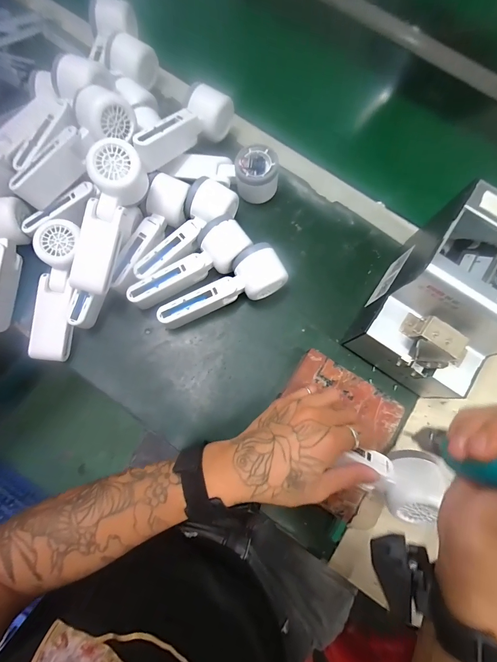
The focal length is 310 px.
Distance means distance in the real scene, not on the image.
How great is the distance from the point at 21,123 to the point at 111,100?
0.12 metres

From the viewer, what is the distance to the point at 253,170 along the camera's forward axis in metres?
0.41

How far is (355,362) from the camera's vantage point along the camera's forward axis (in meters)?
0.41

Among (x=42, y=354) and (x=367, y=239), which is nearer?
(x=42, y=354)

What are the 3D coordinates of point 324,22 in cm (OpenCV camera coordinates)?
(16.7, -67.5, 68.7)

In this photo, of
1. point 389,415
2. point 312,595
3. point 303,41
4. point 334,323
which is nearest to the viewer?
point 389,415

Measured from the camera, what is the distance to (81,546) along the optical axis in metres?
0.28

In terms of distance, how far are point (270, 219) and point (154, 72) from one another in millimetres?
278

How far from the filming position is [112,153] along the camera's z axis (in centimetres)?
33.4

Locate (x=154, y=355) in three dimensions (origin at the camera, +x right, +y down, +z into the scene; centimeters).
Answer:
(-12.0, 3.1, 40.3)

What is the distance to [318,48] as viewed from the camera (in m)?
0.72

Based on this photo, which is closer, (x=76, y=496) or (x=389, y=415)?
(x=76, y=496)

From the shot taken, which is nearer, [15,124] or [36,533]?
[36,533]

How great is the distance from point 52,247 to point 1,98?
10.99 inches

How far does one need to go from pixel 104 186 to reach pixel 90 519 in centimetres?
32.8

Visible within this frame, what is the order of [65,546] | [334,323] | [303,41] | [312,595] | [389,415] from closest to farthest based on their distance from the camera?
[65,546] → [389,415] → [334,323] → [312,595] → [303,41]

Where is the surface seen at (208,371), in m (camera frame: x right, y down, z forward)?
(-0.051, 0.051, 0.402)

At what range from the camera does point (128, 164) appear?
1.113 ft

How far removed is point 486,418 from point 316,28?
881 millimetres

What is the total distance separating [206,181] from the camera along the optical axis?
0.40 meters

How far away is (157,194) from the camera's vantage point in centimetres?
39.5

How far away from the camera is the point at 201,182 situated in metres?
0.40

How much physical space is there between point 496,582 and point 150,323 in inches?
15.33
